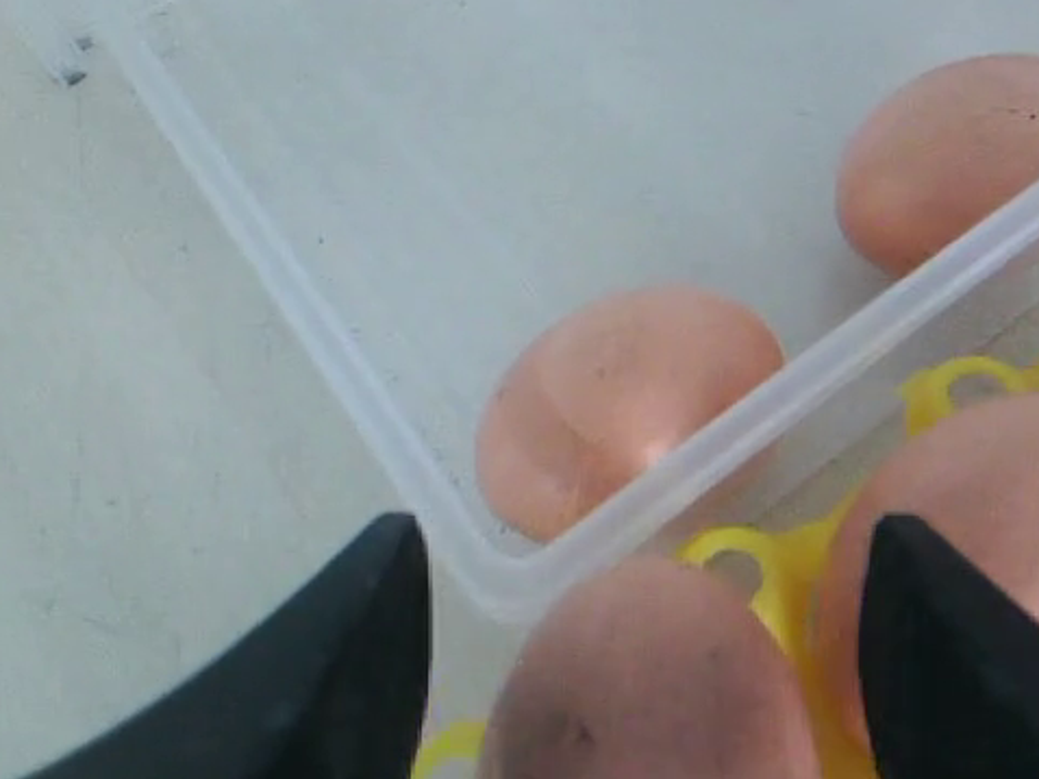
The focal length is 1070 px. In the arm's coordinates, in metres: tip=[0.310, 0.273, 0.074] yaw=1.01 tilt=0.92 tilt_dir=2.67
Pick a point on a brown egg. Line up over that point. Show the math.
Brown egg: pixel (651, 734)
Where the gripper would land: (660, 623)
Error right in the image ≈ -0.001 m
Error up in the image ≈ -0.013 m
Image right, in the arm's axes = (cos(yaw), sin(yaw)) = (cos(1.01), sin(1.01)) = (0.532, 0.847)
Image up, in the arm's axes = (-sin(yaw), cos(yaw)) = (-0.847, 0.532)
Move = error right × image right + error up × image up = -0.001 × (0.532, 0.847) + (-0.013) × (-0.847, 0.532) = (0.010, -0.008) m
Target = tip + move = (0.310, 0.273) + (0.010, -0.008) = (0.320, 0.265) m
Distance to move = √(0.010² + (-0.008)²) = 0.013 m
Lined up to begin with (within 0.02 m)? 0.013 < 0.02, so yes
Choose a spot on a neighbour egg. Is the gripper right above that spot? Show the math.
Neighbour egg: pixel (637, 368)
Where the gripper would land: (660, 623)
Error right in the image ≈ -0.007 m
Error up in the image ≈ 0.050 m
Image right, in the arm's axes = (cos(yaw), sin(yaw)) = (cos(1.01), sin(1.01)) = (0.532, 0.847)
Image up, in the arm's axes = (-sin(yaw), cos(yaw)) = (-0.847, 0.532)
Move = error right × image right + error up × image up = -0.007 × (0.532, 0.847) + 0.050 × (-0.847, 0.532) = (-0.046, 0.021) m
Target = tip + move = (0.310, 0.273) + (-0.046, 0.021) = (0.264, 0.294) m
Distance to move = √((-0.046)² + 0.021²) = 0.051 m
Lined up (within 0.02 m)? 0.051 ≥ 0.02, so no
